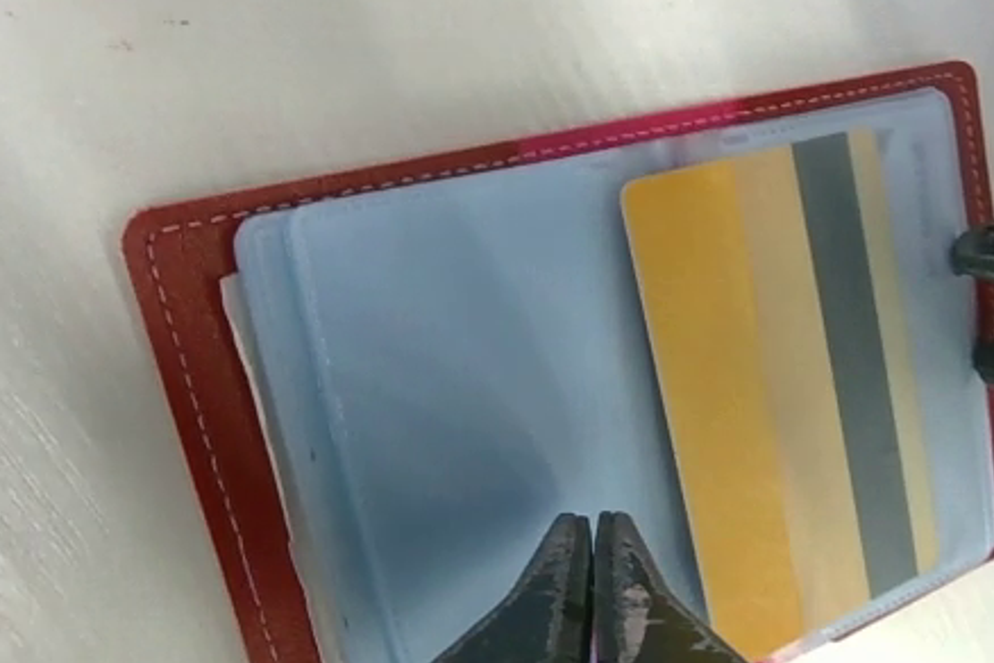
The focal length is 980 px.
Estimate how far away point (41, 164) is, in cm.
12.4
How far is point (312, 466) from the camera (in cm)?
13.6
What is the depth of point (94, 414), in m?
0.131
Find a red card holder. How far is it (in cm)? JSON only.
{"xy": [178, 239], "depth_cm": 13.0}
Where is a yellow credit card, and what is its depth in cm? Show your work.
Pixel: (761, 228)
Edges: (745, 155), (840, 615)
Size in the image = sqrt((840 - 745)^2 + (615 - 155)^2) = 470 px
Real size ≈ 8.5 cm
Depth = focal length * real size / size in the image = 980 * 8.5 / 470 = 17.7 cm
